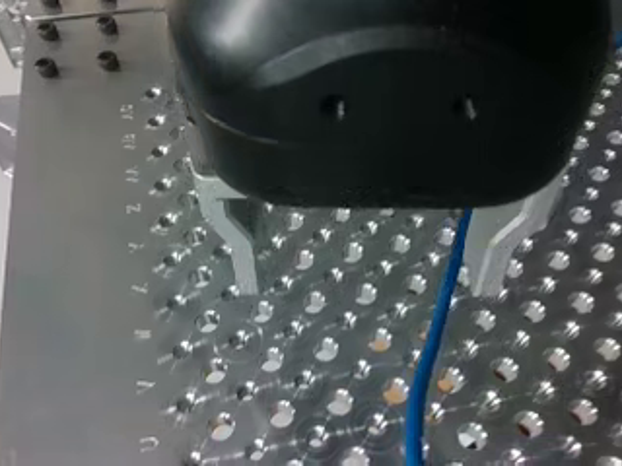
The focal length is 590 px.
Say which is nearer to the lens: pixel [617, 125] or pixel [78, 311].
pixel [78, 311]
What's the camera depth reading for pixel [2, 125] (cm)? Just the number.
30.2
Depth reading at pixel [61, 76] (cm)? Just the number.
29.6
